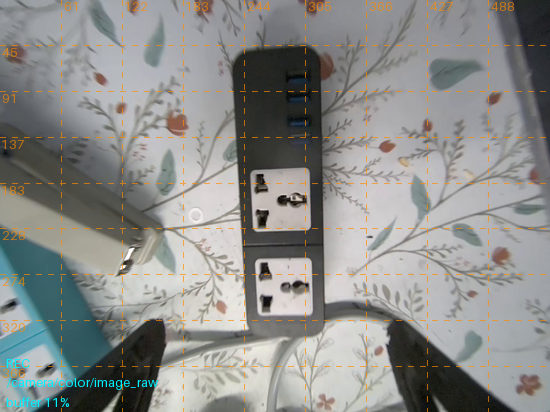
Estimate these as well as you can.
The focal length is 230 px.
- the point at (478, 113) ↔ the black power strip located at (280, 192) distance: 137 mm
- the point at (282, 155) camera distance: 131 mm
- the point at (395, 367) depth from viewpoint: 91 mm
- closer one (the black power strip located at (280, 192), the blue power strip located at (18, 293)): the black power strip
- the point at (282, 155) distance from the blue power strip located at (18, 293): 197 mm
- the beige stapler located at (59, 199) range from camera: 143 mm
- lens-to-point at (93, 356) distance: 179 mm
